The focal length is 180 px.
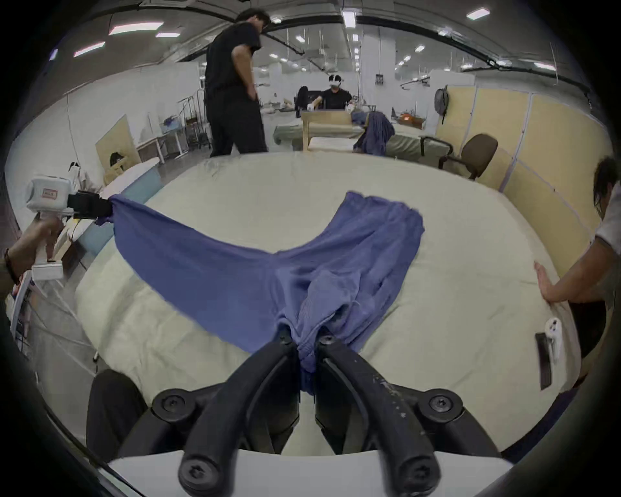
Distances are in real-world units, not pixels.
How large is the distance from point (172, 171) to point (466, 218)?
405.7cm

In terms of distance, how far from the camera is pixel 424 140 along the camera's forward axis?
47.40 inches

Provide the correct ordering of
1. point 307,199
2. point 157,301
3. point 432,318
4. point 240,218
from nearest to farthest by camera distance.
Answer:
point 432,318 < point 157,301 < point 240,218 < point 307,199

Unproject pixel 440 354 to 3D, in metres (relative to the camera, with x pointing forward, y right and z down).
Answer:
(0.221, 0.214, 0.174)

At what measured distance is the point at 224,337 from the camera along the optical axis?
25.6 centimetres

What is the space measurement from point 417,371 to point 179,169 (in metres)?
3.998

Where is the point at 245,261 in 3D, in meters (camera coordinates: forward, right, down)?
(0.358, -0.132, 0.025)

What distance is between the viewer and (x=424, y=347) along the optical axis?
0.771 ft

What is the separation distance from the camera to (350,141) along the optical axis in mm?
1241

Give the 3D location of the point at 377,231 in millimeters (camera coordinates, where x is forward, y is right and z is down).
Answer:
(396, 150, -40)

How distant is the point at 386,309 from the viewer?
0.938 ft

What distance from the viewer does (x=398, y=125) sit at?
6.782 ft

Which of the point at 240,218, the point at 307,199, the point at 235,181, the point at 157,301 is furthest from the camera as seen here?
the point at 235,181

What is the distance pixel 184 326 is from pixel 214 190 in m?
0.542

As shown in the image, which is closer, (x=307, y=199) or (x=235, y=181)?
(x=307, y=199)

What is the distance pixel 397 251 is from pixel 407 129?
2.404 m

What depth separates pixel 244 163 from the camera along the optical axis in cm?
83.2

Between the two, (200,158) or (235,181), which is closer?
(235,181)

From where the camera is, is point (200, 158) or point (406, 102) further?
point (406, 102)

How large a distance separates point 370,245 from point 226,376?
0.357 m

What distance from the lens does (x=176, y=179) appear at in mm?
797

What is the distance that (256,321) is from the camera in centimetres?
26.6

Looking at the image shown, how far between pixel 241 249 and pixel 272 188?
1.011 ft
